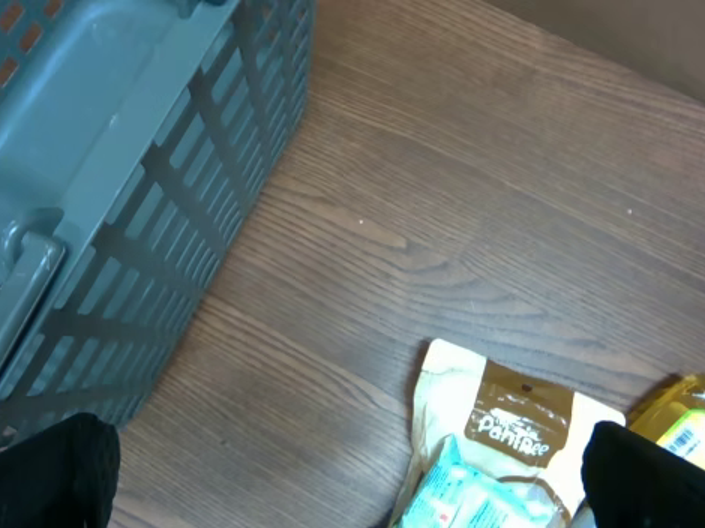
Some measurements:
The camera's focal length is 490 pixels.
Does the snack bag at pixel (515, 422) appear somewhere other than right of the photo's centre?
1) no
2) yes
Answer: 1
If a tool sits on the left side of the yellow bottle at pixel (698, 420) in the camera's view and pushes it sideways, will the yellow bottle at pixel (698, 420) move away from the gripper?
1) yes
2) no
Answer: 1
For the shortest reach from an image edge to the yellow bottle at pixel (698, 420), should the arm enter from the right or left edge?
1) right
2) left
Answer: 1
